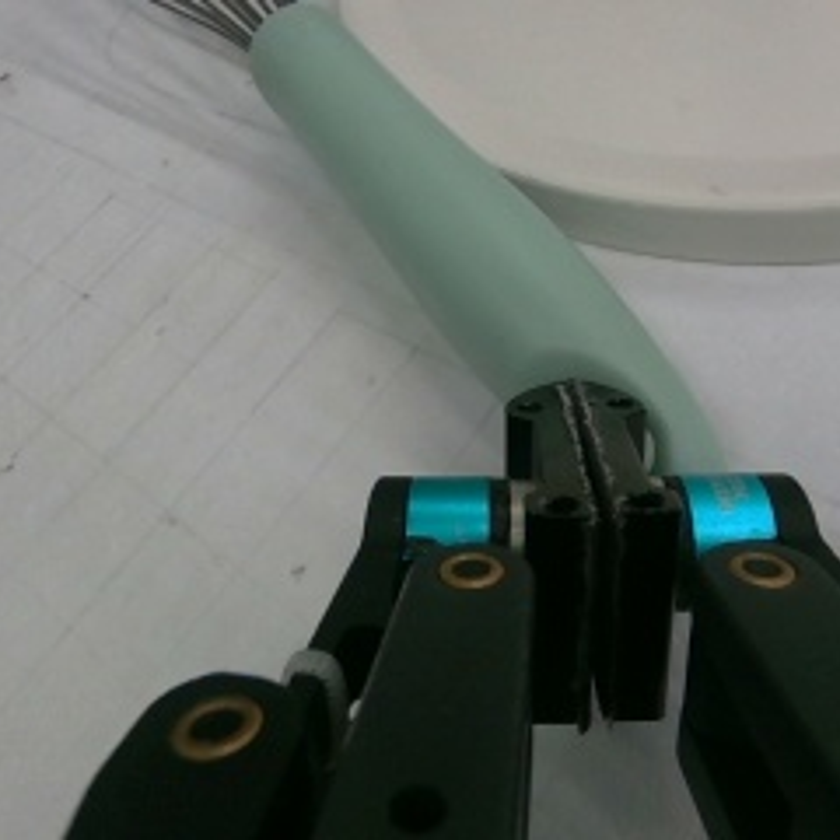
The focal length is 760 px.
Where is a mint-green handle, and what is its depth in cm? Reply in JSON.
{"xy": [523, 306], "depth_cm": 9.8}
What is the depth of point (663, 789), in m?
0.093
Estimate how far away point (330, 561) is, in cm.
11.8
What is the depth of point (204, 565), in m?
0.123
